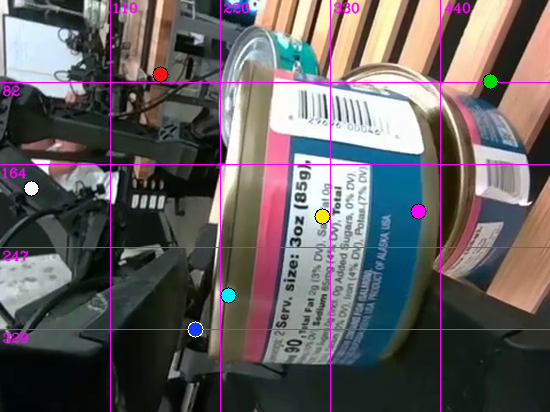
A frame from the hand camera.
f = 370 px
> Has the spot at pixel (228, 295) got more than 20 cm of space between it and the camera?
no
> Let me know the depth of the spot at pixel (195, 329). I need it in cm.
About 31.8 cm from the camera.
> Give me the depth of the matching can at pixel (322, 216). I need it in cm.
The camera is 7.1 cm from the matching can at pixel (322, 216).
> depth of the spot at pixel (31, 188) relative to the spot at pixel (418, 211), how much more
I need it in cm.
About 31.9 cm.
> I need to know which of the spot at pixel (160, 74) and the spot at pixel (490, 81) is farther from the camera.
The spot at pixel (160, 74), it's more distant.
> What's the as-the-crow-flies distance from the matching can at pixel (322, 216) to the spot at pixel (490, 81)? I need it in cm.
My estimate is 12.4 cm.
